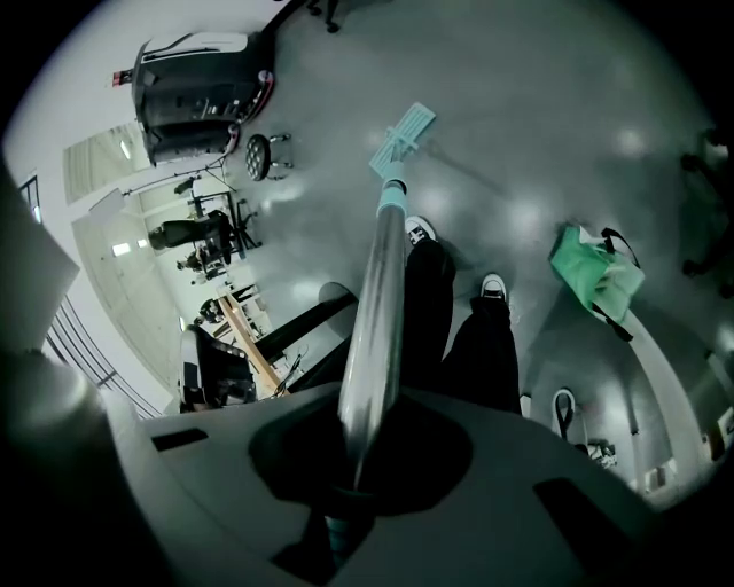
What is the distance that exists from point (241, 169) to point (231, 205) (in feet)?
2.942

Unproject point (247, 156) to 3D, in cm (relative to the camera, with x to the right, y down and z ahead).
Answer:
(-92.2, -106.8, 98.1)

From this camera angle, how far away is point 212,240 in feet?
4.894

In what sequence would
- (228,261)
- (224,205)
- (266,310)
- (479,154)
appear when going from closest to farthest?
(479,154) → (228,261) → (224,205) → (266,310)

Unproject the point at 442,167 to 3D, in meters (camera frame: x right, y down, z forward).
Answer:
(0.317, -0.522, 0.594)

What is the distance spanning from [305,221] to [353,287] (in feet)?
2.107

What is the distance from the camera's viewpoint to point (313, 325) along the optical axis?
42.88 inches

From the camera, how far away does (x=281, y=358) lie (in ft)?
17.780

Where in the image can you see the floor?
(505, 125)

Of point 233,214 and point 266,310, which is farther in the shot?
point 266,310

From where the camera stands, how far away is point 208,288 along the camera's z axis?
520.2cm

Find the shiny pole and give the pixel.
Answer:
(377, 308)

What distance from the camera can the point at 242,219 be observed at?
81.75 inches

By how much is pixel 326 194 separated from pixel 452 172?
2.504ft

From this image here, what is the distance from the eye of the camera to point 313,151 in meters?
0.917

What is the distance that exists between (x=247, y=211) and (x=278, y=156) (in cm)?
111.6

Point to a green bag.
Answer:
[591,269]

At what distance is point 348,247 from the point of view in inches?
43.86

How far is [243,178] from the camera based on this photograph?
1.607 m

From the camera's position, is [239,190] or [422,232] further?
[239,190]
